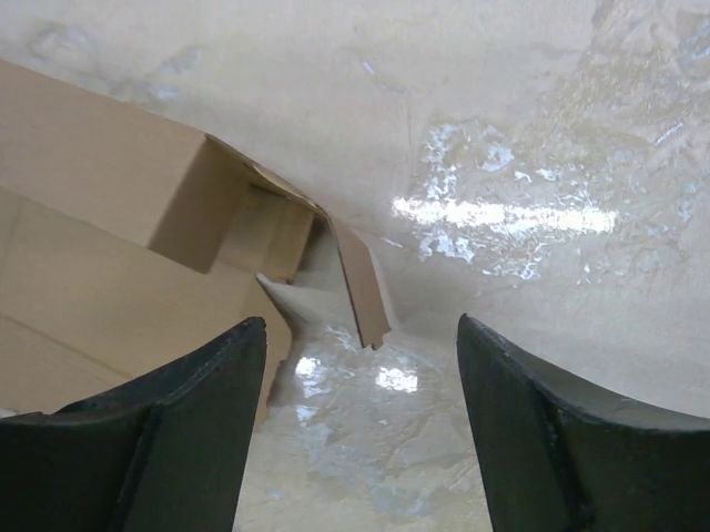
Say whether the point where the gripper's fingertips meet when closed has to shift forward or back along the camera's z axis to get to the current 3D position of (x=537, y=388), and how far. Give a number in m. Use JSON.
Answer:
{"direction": "back", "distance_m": 0.066}

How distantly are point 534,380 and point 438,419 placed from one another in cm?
16.4

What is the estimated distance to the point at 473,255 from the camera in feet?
0.77

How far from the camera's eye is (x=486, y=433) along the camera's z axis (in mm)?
112

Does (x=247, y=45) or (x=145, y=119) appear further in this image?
(x=247, y=45)

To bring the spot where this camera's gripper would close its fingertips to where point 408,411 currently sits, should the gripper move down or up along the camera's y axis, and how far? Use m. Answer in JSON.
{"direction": "down", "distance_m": 0.060}

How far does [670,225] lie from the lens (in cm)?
21.7

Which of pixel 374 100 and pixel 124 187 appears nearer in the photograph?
pixel 124 187

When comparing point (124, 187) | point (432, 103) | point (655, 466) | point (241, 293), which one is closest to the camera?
point (655, 466)

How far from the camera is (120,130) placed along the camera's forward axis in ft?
0.55

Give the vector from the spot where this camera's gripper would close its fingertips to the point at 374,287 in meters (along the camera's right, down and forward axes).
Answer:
(0.007, -0.010, 0.084)

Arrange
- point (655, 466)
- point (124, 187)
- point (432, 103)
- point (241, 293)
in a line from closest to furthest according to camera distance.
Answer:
point (655, 466), point (124, 187), point (432, 103), point (241, 293)

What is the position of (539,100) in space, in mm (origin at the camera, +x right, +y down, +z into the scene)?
(92, -90, 227)

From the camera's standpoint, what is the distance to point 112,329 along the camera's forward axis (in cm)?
27.6

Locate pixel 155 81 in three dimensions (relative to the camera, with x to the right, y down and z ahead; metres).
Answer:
(-0.129, -0.118, 0.267)

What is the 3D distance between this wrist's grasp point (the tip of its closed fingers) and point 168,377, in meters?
0.07

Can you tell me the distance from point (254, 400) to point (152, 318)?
0.17 m

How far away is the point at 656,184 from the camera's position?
0.714 feet

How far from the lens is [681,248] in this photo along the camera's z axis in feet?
0.71

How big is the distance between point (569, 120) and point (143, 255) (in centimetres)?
25.8

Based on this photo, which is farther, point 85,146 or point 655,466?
point 85,146

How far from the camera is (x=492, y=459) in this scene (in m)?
0.11

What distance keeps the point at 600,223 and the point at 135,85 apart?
28.4 centimetres

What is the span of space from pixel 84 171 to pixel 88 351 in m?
0.16

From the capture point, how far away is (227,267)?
0.26m

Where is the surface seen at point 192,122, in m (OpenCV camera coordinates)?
(-0.104, -0.091, 0.263)

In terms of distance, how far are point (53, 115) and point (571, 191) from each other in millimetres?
239
